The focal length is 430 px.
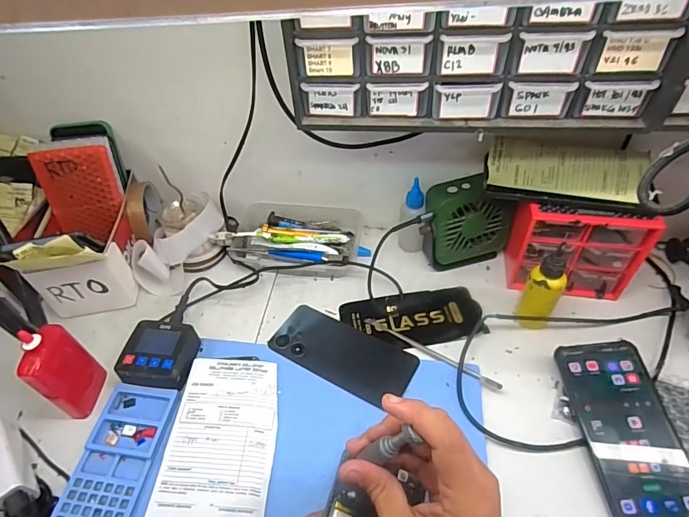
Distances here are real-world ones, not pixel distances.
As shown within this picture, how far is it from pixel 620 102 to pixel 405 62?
16.9 centimetres

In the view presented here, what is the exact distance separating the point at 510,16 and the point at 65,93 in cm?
52.3

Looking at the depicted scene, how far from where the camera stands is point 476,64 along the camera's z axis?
1.106ft

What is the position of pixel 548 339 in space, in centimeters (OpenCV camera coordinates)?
(22.7, 9.0, 49.5)

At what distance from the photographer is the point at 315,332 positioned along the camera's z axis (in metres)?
0.503

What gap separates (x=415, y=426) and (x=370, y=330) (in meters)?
0.233

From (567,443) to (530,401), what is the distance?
0.048 meters

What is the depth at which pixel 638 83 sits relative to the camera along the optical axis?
13.11 inches

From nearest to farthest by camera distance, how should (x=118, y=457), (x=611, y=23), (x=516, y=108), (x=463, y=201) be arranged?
(x=611, y=23)
(x=516, y=108)
(x=118, y=457)
(x=463, y=201)

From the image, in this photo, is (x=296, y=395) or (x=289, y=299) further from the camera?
(x=289, y=299)

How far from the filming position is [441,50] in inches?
13.10

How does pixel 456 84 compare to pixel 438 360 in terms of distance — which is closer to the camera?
pixel 456 84

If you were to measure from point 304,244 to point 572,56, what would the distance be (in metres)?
0.358

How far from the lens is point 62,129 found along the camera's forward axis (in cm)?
55.3

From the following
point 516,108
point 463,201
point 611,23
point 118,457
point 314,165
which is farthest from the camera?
point 314,165

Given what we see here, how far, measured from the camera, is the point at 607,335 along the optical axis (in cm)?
48.9

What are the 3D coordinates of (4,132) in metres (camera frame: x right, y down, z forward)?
(-0.467, -0.173, 0.578)

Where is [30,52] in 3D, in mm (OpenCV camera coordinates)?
(-375, -246, 503)

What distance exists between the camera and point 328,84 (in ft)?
1.194

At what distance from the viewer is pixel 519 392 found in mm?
455

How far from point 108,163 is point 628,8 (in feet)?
1.760

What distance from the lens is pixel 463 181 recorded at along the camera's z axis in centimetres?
51.7

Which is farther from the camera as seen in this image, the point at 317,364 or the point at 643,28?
the point at 317,364
